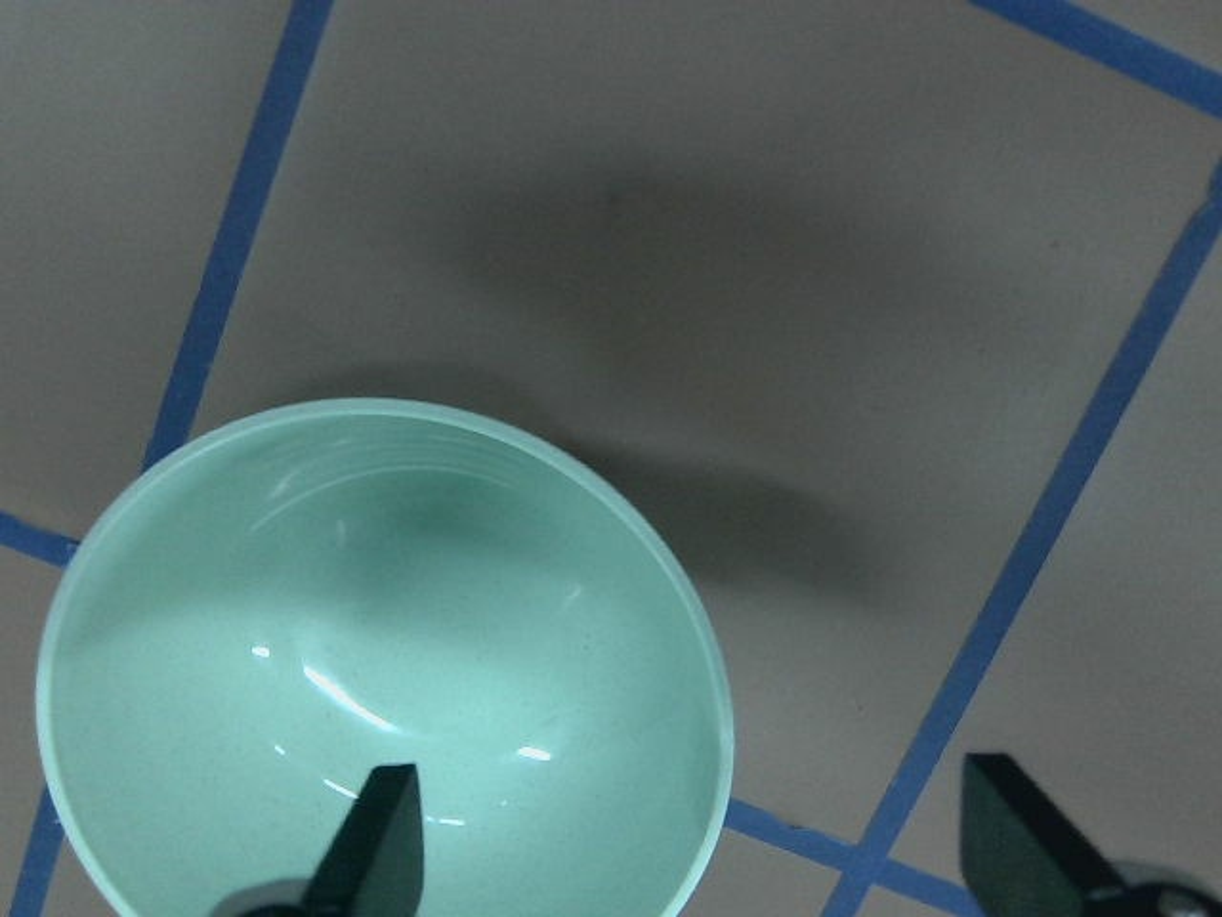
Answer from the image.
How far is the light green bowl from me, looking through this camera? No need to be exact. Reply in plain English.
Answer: The distance from the camera to the light green bowl comes out to 0.24 meters.
